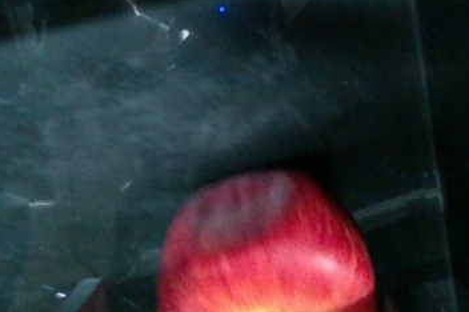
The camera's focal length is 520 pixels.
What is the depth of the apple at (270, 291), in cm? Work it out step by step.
True span ≈ 6.0 cm
Endpoints: (159, 291), (376, 291)
Apparent span = 376 − 159 = 217 px
Depth = focal length × true span ÷ apparent span = 520 × 6.0 ÷ 217 = 14.4 cm
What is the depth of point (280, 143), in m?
0.189
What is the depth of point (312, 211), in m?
0.144
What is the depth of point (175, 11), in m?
0.173
